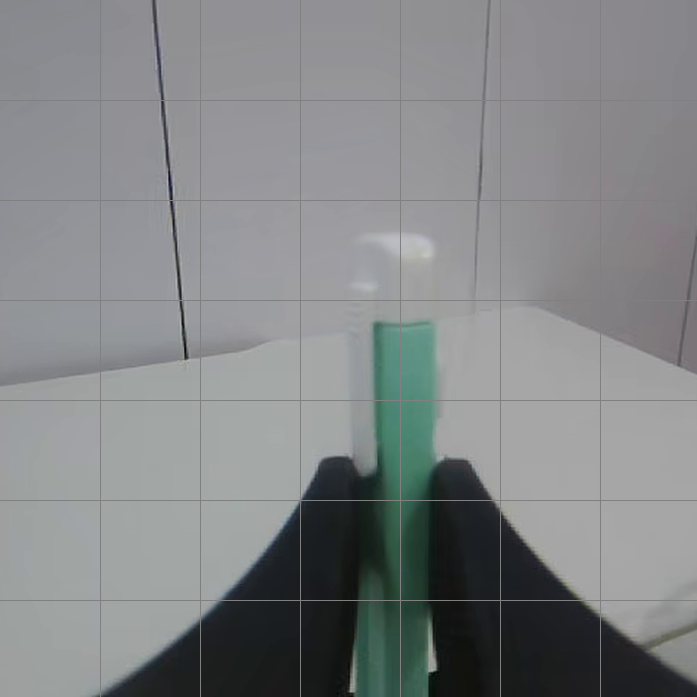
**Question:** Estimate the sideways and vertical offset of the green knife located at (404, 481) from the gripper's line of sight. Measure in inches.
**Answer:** 0.0 to the right, 0.4 up

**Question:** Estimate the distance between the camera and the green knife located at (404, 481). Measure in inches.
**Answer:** 4.4

